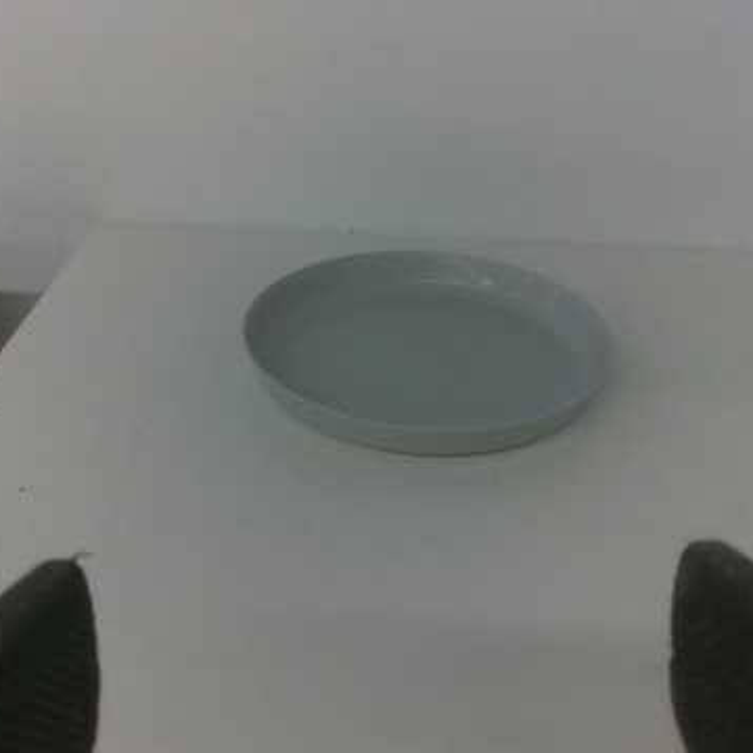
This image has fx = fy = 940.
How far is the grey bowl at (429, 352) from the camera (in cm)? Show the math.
True size: about 17.6 cm
Opposite edges: (252, 353), (611, 353)
Size in pixels = 611 - 252 = 359 px
Depth = focal length * true size / size in pixels = 940 * 17.6 / 359 = 46.1 cm
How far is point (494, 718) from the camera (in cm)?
29.5
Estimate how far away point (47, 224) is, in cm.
62.5
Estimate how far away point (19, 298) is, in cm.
64.6
